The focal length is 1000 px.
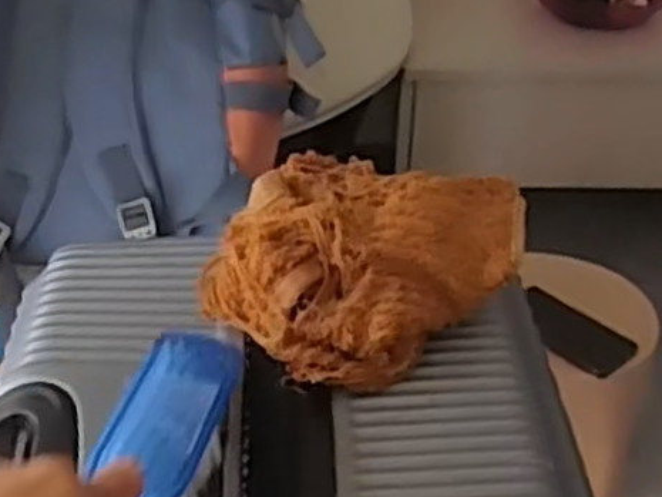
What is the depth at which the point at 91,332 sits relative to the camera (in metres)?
0.469

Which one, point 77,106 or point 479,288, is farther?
point 77,106

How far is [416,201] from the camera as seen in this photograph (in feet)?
1.487

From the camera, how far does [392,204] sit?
17.86 inches

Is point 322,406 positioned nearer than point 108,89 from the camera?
Yes

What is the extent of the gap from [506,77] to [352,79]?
21.3 cm

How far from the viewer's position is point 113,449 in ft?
1.170

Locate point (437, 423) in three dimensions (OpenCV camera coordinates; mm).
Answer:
(47, 77, 434)

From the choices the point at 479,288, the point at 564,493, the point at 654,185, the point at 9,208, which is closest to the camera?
the point at 564,493

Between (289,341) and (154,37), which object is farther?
(154,37)

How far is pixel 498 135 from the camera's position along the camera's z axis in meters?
1.358

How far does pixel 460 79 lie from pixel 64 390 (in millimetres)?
987

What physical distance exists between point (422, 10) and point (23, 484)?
1.165m

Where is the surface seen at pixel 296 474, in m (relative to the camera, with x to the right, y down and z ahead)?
(-0.014, 0.093, 0.405)

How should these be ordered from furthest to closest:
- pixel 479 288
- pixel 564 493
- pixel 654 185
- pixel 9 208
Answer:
pixel 654 185
pixel 9 208
pixel 479 288
pixel 564 493

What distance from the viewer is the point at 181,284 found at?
0.501m

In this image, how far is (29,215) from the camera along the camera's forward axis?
35.90 inches

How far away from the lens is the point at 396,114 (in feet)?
4.548

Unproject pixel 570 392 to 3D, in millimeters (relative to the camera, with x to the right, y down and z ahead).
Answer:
(285, 172, 1186)

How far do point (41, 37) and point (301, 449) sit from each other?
0.626 metres

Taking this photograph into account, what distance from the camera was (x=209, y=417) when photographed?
1.246ft

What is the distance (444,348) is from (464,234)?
5.4 centimetres

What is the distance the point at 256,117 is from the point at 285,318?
525mm
